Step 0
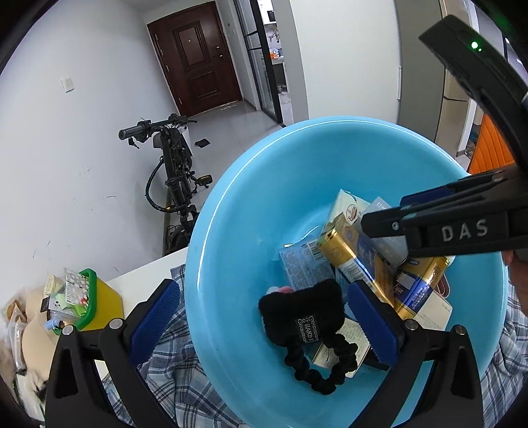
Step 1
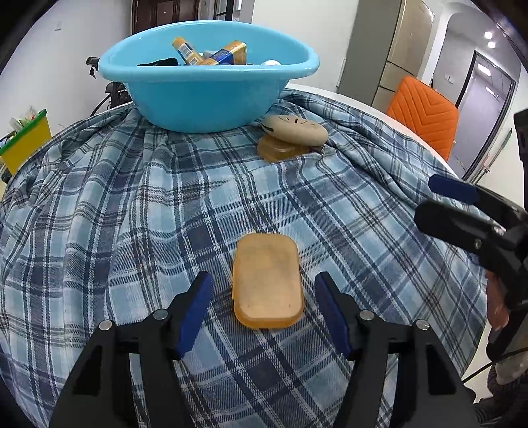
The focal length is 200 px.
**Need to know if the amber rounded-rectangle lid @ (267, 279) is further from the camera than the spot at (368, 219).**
no

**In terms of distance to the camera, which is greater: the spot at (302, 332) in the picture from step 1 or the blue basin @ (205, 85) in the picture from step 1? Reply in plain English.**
I think the blue basin @ (205, 85) in the picture from step 1.

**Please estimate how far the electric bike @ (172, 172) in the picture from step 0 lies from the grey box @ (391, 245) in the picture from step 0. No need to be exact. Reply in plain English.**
About 34 in.

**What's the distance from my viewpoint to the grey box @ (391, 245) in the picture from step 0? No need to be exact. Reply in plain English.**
Close to 6 in.

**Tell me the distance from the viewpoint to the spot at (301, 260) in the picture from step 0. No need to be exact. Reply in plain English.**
7 in or so.

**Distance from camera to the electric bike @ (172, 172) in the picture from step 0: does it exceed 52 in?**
no

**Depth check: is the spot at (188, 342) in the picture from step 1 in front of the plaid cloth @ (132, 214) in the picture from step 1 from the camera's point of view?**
yes

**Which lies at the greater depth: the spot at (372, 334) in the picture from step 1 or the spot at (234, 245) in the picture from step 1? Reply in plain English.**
the spot at (234, 245) in the picture from step 1

